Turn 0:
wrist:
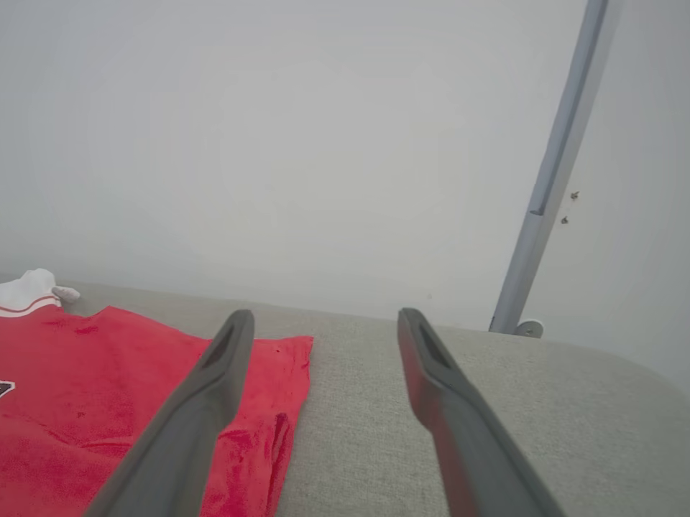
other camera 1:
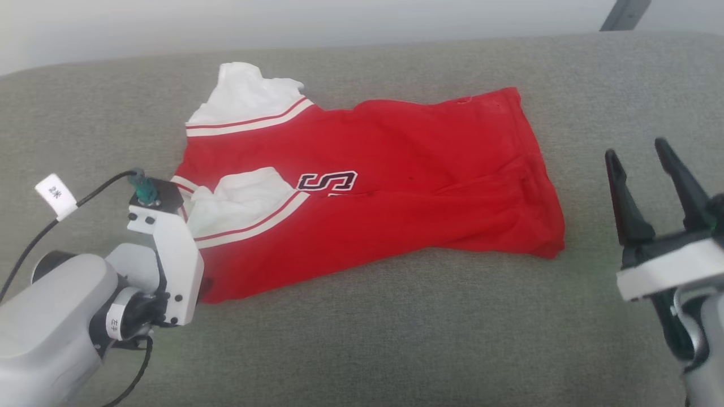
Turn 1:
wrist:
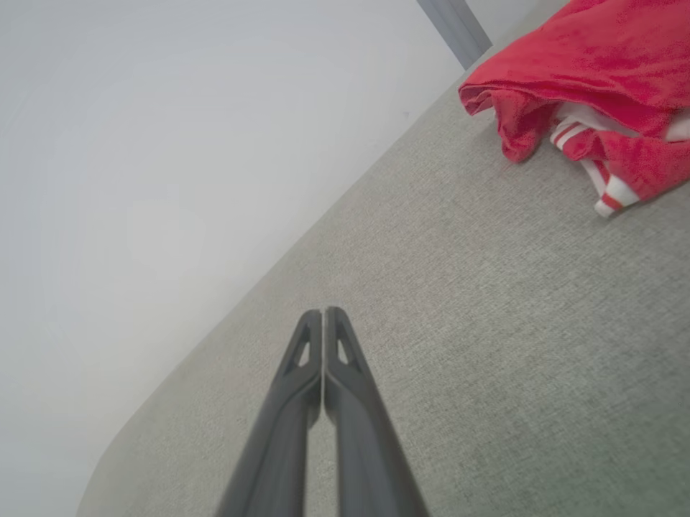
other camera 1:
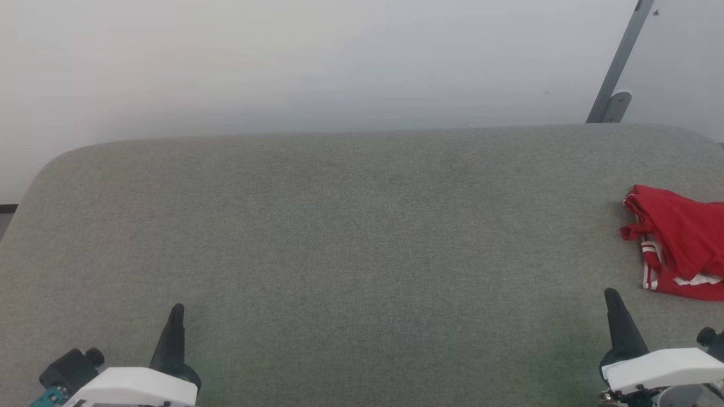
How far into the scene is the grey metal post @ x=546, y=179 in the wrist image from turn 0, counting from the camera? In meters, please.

0.50 m

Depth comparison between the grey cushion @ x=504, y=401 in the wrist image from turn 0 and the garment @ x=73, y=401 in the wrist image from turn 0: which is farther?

the grey cushion

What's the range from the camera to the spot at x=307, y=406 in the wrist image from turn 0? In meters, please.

0.27 m

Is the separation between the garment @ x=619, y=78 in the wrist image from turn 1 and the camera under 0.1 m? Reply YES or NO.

NO

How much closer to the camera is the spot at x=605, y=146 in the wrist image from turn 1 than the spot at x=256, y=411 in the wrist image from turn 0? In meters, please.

0.09 m

